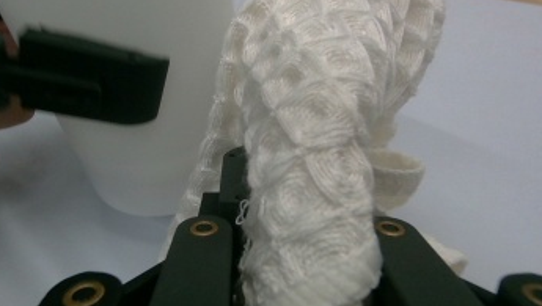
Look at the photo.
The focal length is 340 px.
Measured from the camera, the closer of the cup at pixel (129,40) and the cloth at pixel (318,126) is the cloth.
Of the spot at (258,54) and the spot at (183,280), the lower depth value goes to the spot at (183,280).
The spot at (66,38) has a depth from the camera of 98 millimetres.
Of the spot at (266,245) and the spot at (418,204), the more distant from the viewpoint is the spot at (418,204).
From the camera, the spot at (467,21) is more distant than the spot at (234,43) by 211 millimetres.
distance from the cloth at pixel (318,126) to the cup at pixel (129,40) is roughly 75 millimetres
